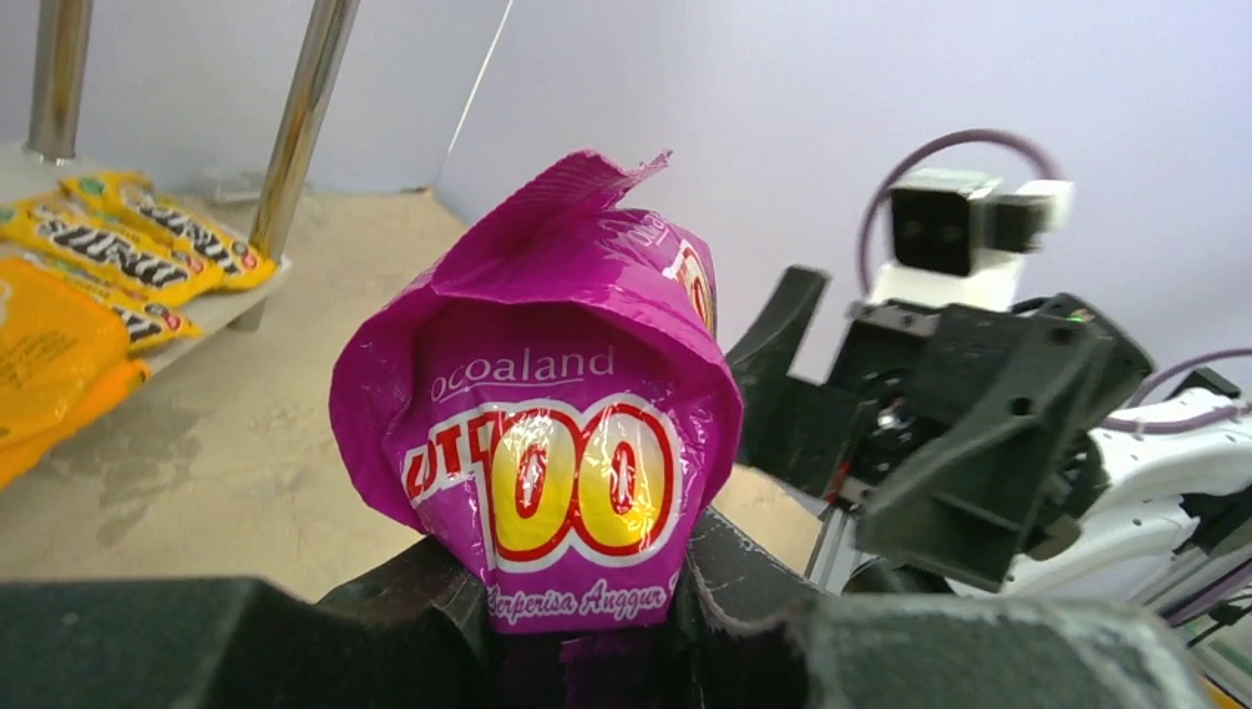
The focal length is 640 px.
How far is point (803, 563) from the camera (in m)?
0.69
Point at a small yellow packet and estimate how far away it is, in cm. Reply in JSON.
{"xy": [115, 192], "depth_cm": 42.8}
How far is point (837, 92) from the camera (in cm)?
68.9
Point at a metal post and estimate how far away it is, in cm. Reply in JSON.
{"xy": [288, 148], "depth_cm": 44.2}
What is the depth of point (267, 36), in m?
0.62
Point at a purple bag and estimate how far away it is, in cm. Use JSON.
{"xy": [536, 405], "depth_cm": 7.9}
